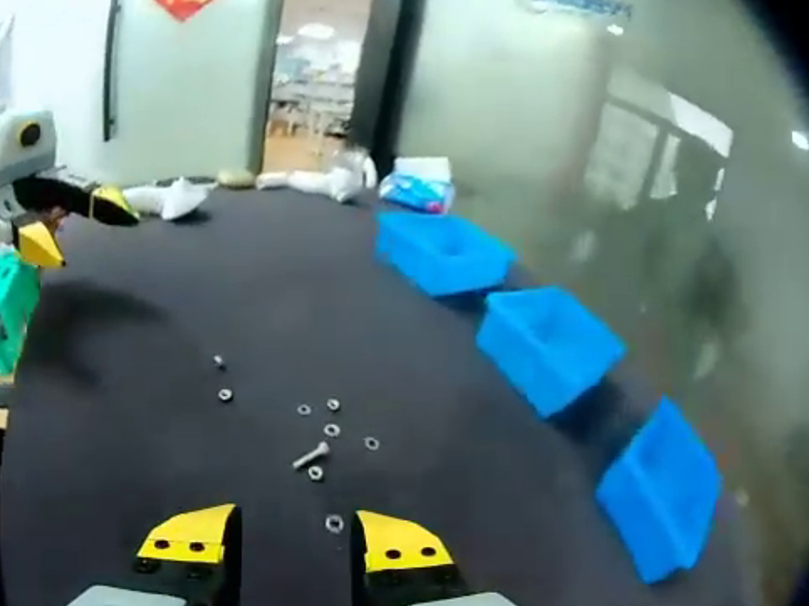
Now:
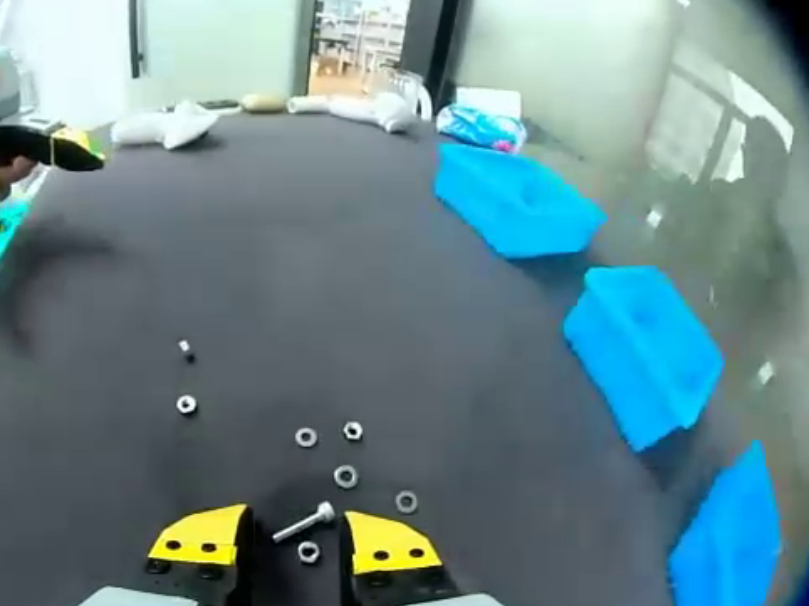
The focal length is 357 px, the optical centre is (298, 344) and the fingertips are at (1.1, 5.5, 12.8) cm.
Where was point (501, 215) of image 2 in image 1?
[427, 264]
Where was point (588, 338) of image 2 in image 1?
[497, 346]
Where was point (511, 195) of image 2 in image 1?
[434, 248]
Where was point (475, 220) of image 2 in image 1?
[408, 270]
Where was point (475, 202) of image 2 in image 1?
[407, 256]
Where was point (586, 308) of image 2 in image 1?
[492, 324]
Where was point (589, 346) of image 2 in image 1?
[499, 352]
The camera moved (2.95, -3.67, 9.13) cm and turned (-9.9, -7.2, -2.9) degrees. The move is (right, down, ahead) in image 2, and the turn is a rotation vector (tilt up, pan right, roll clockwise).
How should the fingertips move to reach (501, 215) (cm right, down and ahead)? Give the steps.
Match in image 1: (427, 264)
Lens distortion: too large to triangulate
Depth by eye ≈ 24.1 cm
Right of the camera ≈ 16.4 cm
Down from the camera ≈ -10.4 cm
From the fingertips = (right, down, depth) - fingertips = (16.4, -10.4, 24.1) - (1.1, 5.5, 12.8) = (15.3, -15.9, 11.3) cm
Would the fingertips close on that exact spot? no
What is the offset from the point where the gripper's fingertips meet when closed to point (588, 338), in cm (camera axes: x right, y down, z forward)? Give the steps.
Match in image 1: (497, 346)
Lens distortion: too large to triangulate
Depth by eye ≈ 18.2 cm
Right of the camera ≈ 19.6 cm
Down from the camera ≈ -0.4 cm
From the fingertips = (right, down, depth) - fingertips = (19.6, -0.4, 18.2) - (1.1, 5.5, 12.8) = (18.5, -5.9, 5.4) cm
Would the fingertips close on that exact spot? no
